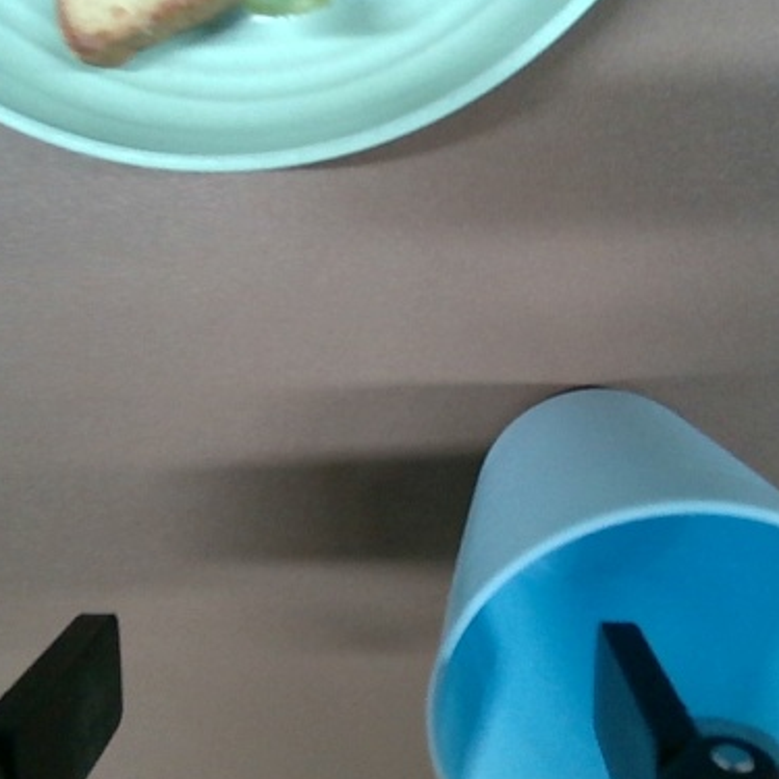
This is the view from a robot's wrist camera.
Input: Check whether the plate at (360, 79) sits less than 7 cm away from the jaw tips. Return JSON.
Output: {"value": false}
